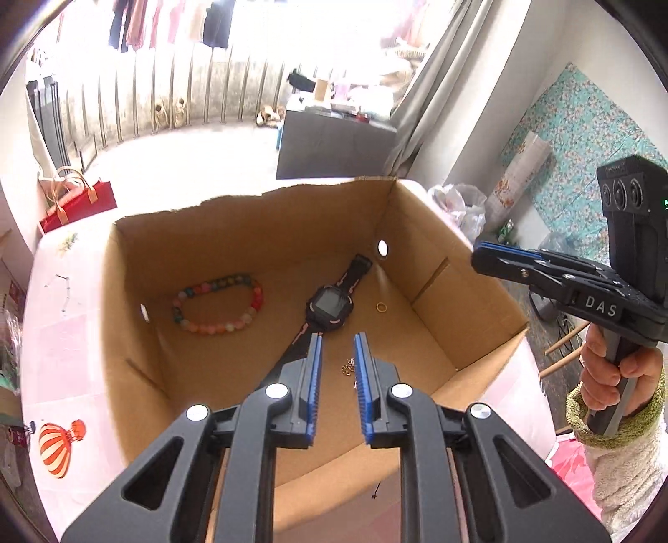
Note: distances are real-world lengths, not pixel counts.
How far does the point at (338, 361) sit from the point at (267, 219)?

13.9 cm

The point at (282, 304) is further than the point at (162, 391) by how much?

9.2 cm

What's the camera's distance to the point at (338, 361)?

22.4 cm

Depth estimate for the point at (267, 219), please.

20.8 cm

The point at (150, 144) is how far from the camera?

118.6 cm

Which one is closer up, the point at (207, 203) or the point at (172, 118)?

the point at (207, 203)

